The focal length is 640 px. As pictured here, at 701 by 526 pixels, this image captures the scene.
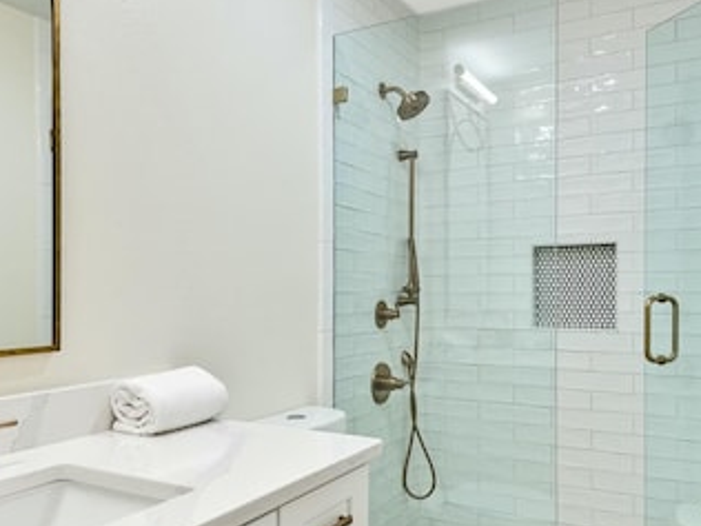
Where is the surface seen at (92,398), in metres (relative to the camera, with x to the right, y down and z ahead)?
(-0.57, 0.30, 1.40)

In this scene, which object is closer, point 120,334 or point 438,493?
point 120,334

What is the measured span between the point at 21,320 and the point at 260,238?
2.73 ft

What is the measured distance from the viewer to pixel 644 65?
2534 mm

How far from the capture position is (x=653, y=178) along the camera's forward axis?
8.11ft

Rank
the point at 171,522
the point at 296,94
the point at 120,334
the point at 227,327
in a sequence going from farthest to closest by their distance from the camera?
the point at 296,94
the point at 227,327
the point at 120,334
the point at 171,522

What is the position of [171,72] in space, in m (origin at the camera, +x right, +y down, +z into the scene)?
(-0.47, -0.49, 1.68)

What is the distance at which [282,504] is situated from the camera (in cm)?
108

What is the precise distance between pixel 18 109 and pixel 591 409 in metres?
2.27

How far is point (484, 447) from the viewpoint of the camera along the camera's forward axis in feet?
7.65

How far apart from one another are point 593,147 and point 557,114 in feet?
0.64

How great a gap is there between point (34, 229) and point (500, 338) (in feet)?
5.39

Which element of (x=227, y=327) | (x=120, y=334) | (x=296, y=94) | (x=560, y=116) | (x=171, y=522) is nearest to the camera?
(x=171, y=522)

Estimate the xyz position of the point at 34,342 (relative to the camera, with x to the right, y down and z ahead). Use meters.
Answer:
(-0.66, 0.17, 1.31)

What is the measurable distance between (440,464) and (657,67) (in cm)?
170

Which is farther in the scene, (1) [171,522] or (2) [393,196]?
(2) [393,196]

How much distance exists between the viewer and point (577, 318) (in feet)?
8.56

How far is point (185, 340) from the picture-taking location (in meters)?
1.69

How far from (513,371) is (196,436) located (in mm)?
1305

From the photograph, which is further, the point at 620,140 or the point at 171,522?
the point at 620,140

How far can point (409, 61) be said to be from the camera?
8.30 feet

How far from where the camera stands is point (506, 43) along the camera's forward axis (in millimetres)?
2387

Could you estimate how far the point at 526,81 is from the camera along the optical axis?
7.91ft
